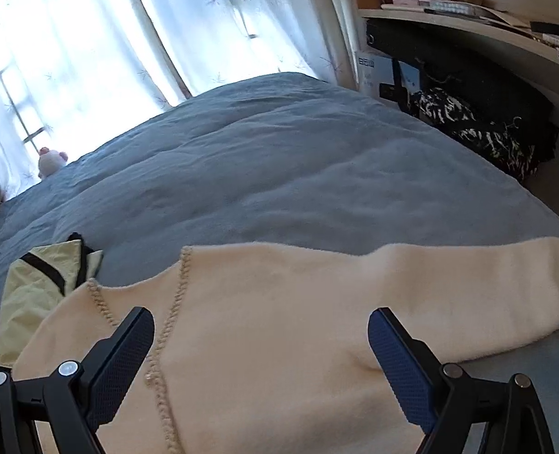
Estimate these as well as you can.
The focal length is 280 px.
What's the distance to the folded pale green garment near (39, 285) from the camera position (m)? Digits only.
0.420
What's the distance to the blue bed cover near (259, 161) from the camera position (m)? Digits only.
0.604
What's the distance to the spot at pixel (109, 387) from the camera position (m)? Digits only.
0.066
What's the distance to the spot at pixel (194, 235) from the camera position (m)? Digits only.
0.482
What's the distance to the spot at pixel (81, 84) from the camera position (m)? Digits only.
0.853
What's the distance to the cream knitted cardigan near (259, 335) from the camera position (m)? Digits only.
0.322
